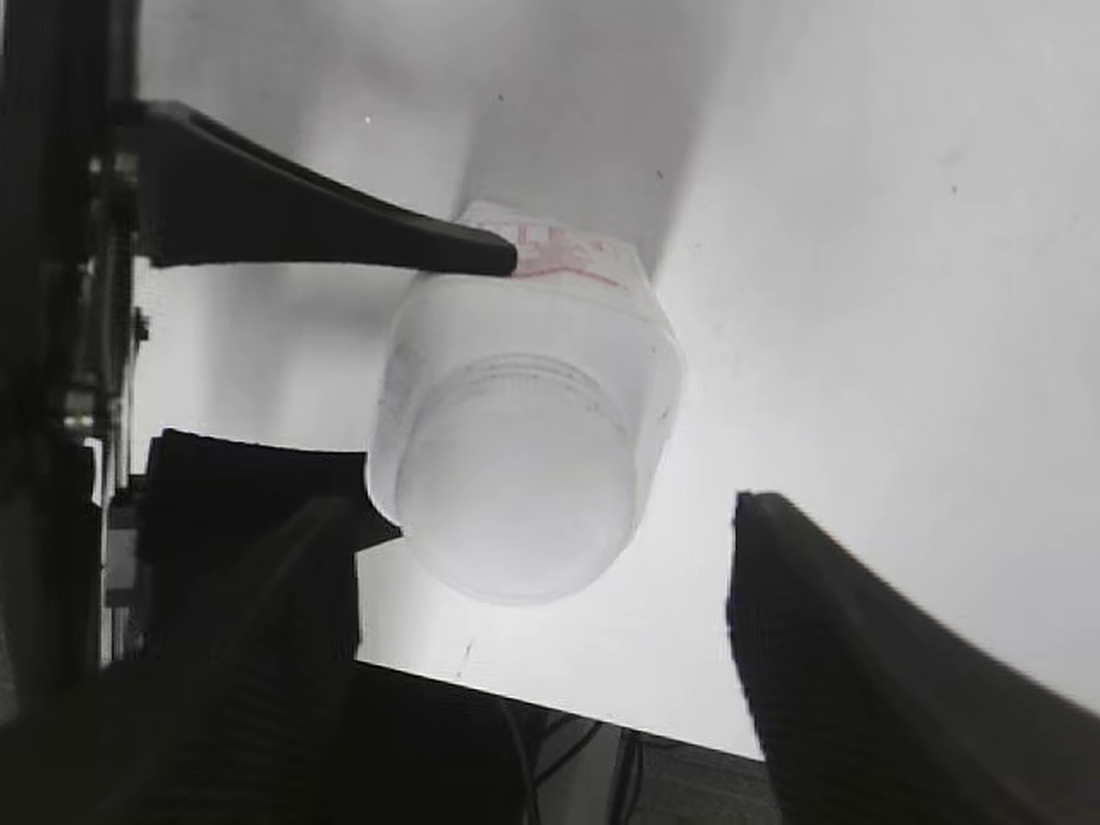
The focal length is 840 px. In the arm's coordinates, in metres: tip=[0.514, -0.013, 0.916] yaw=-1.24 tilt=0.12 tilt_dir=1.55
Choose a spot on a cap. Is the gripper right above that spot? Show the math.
Cap: pixel (513, 499)
Spot straight below the gripper: (552, 516)
Offset right in the picture ≈ -0.007 m
Offset up in the picture ≈ 0.002 m
Picture right, in the arm's axes = (cos(yaw), sin(yaw)) = (cos(-1.24), sin(-1.24)) = (0.325, -0.946)
Picture up, in the arm's axes = (-sin(yaw), cos(yaw)) = (0.946, 0.325)
Move = offset right · picture right + offset up · picture up = -0.007 · (0.325, -0.946) + 0.002 · (0.946, 0.325) = (0.000, 0.007) m
New position = tip + move = (0.514, -0.013) + (0.000, 0.007) = (0.514, -0.006) m
Length of the move = √(0.000² + 0.007²) = 0.007 m
Lined up (within 0.02 m)? 0.007 < 0.02, so yes
